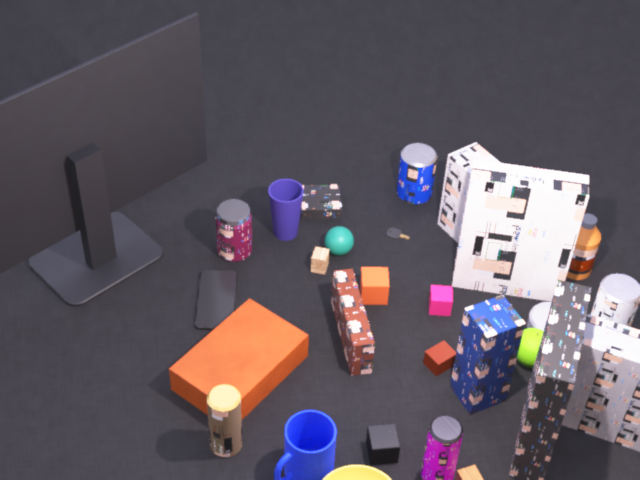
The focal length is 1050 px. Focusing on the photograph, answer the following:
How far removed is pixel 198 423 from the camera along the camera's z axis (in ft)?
5.853

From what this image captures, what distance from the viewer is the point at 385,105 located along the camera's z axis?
95.69 inches

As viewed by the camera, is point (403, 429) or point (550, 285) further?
point (550, 285)

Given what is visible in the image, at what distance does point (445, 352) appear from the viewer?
186.8cm

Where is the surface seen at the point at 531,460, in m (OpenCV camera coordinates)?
(0.338, 0.352, 1.682)

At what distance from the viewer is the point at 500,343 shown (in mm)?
1699

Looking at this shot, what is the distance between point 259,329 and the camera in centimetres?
185.9

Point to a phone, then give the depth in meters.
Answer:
(215,298), 1.977 meters

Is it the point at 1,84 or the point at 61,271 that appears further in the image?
the point at 1,84

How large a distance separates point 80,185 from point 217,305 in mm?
334

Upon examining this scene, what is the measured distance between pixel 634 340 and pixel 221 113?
1.114 m

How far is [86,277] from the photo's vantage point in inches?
78.82

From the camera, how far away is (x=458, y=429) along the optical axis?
163.0cm

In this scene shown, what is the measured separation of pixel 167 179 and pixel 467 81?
82.7 cm

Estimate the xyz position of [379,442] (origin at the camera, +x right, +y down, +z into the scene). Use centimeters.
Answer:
(9.7, 32.9, 171.2)

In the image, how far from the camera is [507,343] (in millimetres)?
1709

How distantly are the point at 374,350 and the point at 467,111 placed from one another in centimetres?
75.4
